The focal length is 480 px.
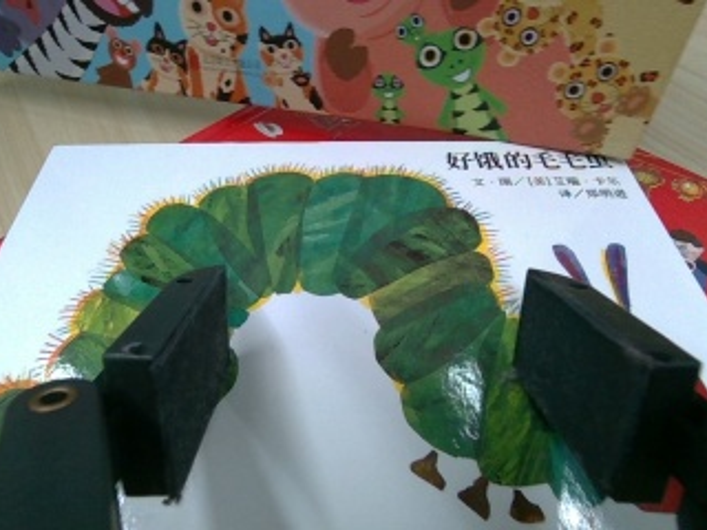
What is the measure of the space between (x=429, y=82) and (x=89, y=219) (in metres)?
0.11

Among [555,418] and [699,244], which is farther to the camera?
[699,244]

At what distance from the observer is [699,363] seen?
0.06 m

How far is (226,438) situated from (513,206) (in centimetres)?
9.8

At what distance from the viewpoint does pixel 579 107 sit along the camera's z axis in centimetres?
14.4

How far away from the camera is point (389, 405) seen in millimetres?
101

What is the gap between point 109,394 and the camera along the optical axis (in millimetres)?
62

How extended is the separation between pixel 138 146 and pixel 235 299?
6.9 centimetres

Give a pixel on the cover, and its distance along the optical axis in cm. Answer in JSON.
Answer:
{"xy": [343, 266], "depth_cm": 12.3}

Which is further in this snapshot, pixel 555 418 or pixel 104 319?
pixel 104 319

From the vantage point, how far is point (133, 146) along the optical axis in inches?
5.85

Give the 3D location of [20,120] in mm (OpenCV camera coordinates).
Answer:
(-144, -63, 198)

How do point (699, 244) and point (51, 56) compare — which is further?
point (51, 56)

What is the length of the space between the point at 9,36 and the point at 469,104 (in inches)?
6.84

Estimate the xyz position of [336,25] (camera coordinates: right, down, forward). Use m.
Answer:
(-0.005, -0.073, 0.146)

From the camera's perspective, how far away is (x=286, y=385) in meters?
0.10

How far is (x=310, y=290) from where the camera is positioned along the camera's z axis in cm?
11.8

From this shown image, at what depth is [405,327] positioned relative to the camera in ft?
0.37
